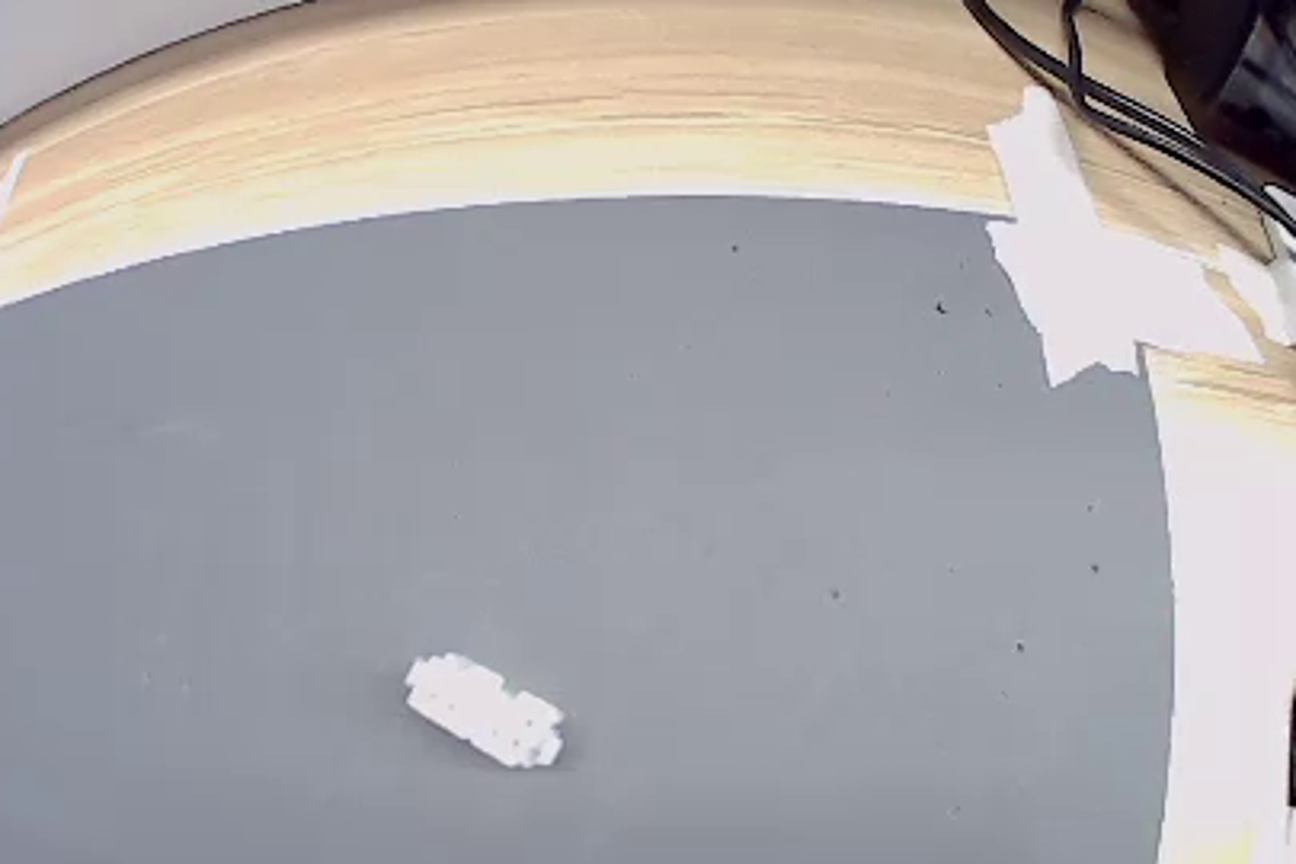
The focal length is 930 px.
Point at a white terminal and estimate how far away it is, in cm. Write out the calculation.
Pixel: (452, 689)
Endpoints: (410, 668), (558, 751)
Span in pixels = √((558 - 410)² + (751 - 668)²) = 170 px
True span ≈ 3.2 cm
Distance = focal length · true span / span in pixels = 930 · 3.2 / 170 = 17.5 cm
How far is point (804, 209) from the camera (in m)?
0.191
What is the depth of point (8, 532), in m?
0.204
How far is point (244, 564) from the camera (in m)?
0.192
